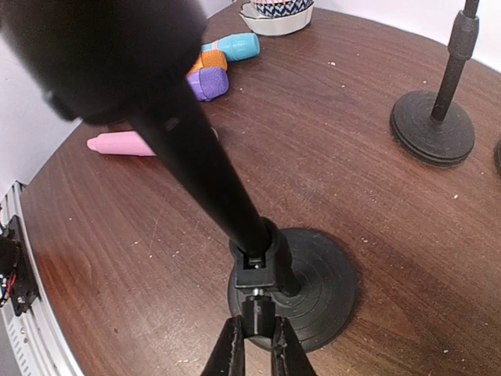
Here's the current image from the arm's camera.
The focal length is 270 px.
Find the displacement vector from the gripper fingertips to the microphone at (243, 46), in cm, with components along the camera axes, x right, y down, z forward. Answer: (-1.9, -27.1, 28.1)
